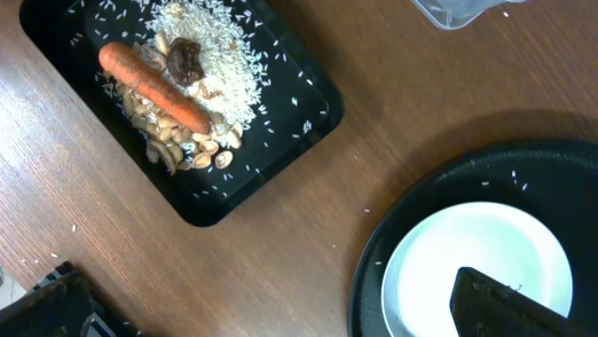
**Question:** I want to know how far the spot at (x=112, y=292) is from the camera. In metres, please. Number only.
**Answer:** 0.392

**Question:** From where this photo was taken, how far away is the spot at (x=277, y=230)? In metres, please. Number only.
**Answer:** 0.390

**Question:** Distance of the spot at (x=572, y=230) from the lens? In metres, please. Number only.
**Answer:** 0.396

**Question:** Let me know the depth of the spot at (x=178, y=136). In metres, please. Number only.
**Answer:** 0.363

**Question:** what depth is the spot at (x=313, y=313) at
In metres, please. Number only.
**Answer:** 0.403

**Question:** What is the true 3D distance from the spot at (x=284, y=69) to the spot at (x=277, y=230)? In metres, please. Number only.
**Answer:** 0.165

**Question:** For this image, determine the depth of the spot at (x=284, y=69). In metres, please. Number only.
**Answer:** 0.365

